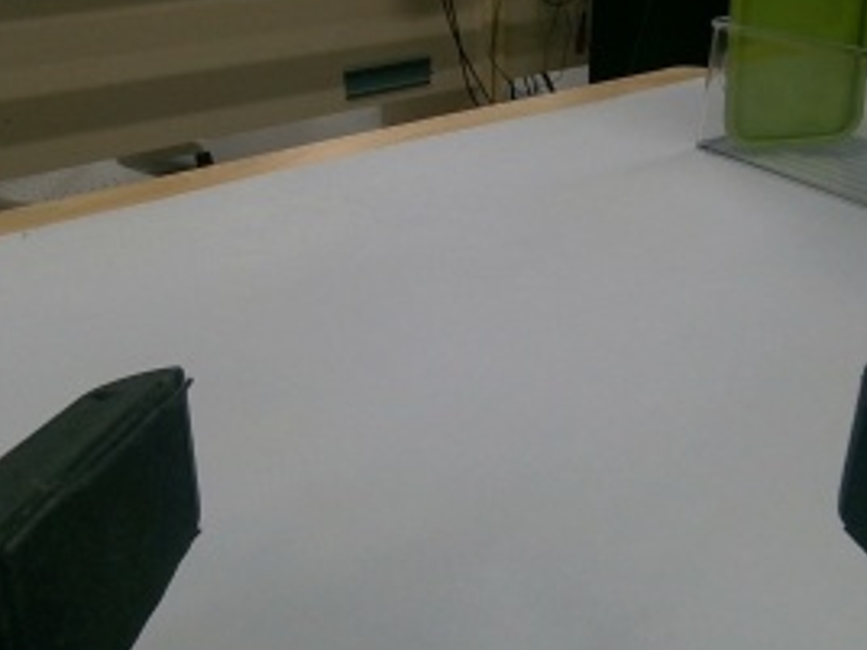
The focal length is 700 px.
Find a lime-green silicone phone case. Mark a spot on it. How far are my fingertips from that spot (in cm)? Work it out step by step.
Where the fingertips would meet: pixel (500, 399), depth: about 11.4 cm
Lime-green silicone phone case: pixel (794, 82), depth: about 37.0 cm
Ahead = object depth - fingertip depth = 37.0 - 11.4 = 25.6 cm
Right of the fingertips: about 17.8 cm
Down from the fingertips: about -15.1 cm
Distance = sqrt(ahead^2 + right^2 + down^2) = sqrt(25.6^2 + 17.8^2 + (-15.1)^2) = 34.6 cm
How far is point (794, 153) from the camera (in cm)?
38.5
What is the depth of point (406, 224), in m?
0.358
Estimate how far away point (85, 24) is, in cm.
120.0
